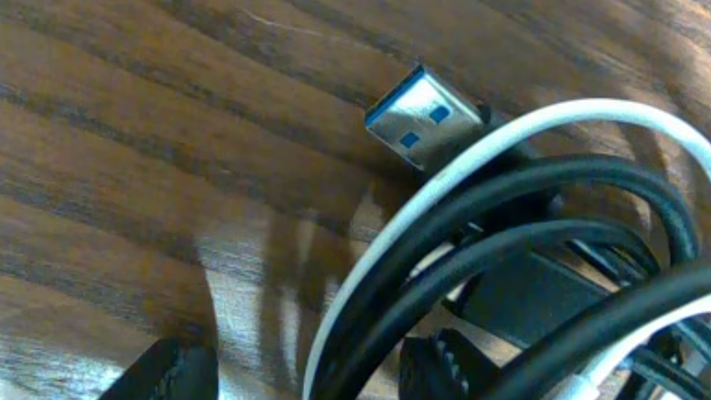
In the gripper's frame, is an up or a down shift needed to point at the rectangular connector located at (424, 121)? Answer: Up.
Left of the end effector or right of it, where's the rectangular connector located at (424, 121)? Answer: Right.
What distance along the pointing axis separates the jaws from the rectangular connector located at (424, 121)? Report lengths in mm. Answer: 13 millimeters.
